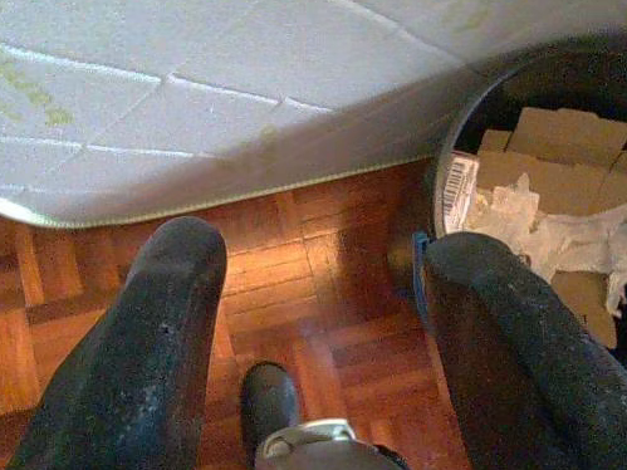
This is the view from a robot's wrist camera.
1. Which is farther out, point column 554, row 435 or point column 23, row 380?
point column 23, row 380
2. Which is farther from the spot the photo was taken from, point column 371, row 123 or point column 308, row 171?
point column 308, row 171
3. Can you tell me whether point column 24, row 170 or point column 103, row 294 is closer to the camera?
point column 24, row 170
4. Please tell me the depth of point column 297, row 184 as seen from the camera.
66.9 cm
